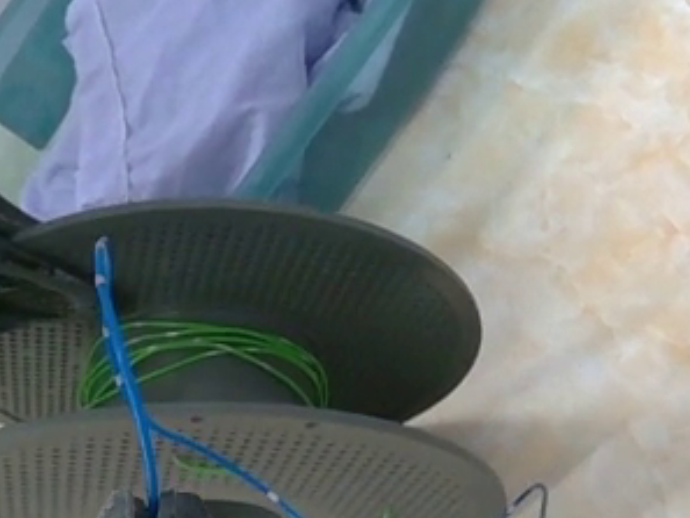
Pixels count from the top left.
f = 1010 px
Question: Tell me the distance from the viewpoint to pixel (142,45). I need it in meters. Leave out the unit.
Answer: 0.488

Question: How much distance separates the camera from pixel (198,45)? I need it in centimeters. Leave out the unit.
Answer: 48.2

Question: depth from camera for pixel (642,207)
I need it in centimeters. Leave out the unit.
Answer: 43.3

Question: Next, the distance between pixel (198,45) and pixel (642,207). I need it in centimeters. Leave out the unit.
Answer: 21.1

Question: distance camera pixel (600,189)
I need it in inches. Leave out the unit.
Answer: 17.5

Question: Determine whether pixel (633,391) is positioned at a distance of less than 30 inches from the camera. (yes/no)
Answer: yes

